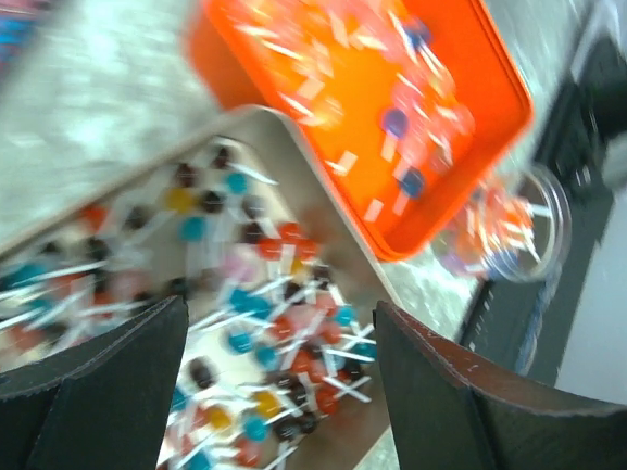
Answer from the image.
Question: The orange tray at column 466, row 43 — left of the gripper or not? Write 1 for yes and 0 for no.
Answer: 0

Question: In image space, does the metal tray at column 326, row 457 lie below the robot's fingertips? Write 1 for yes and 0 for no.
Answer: 1.

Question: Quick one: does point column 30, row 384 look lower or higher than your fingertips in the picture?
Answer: In the picture, point column 30, row 384 appears lower than the fingertips.

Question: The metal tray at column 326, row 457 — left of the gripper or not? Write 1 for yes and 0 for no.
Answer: 0

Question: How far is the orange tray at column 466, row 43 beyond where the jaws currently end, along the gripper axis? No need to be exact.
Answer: 0.24 m or so.

